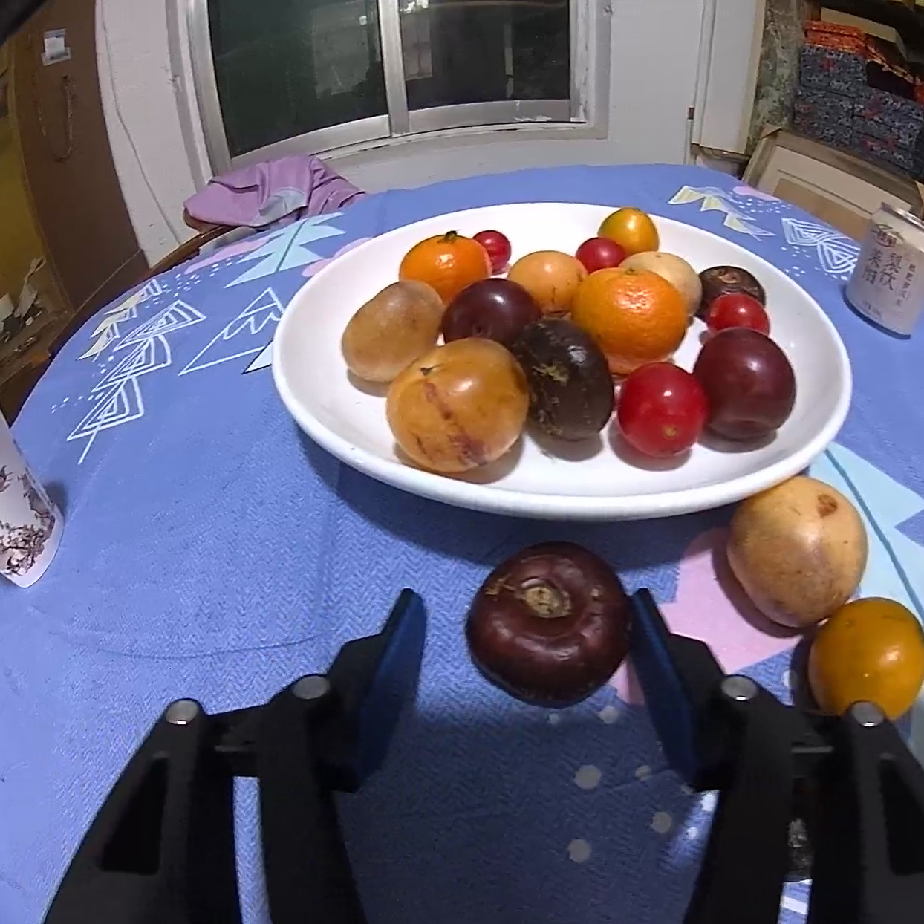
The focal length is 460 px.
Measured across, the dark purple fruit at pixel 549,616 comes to 40 mm.
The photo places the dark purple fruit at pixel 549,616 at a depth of 107 mm.
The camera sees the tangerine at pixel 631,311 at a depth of 158 mm.
